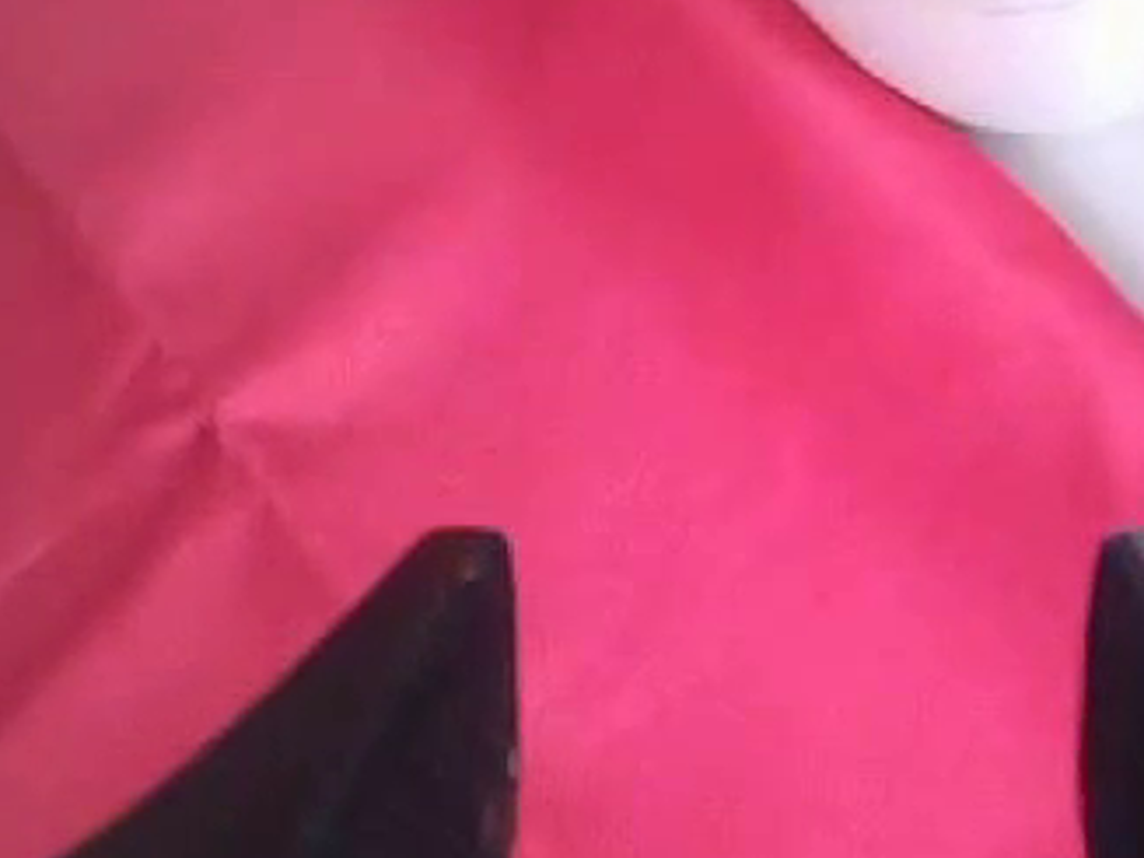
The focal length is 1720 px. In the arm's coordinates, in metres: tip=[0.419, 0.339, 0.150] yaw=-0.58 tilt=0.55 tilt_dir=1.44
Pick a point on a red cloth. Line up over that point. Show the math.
Red cloth: at (246, 159)
Where the gripper would land: (1023, 508)
Gap right in the image ≈ -0.143 m
Gap up in the image ≈ 0.058 m
Image right, in the arm's axes = (cos(yaw), sin(yaw)) = (cos(-0.58), sin(-0.58)) = (0.836, -0.548)
Image up, in the arm's axes = (-sin(yaw), cos(yaw)) = (0.548, 0.836)
Move = gap right × image right + gap up × image up = -0.143 × (0.836, -0.548) + 0.058 × (0.548, 0.836) = (-0.088, 0.127) m
Goal = tip + move = (0.419, 0.339) + (-0.088, 0.127) = (0.331, 0.466) m
Length of the move = √((-0.088)² + 0.127²) = 0.155 m
Lined up already (within 0.02 m)? 0.155 ≥ 0.02, so no
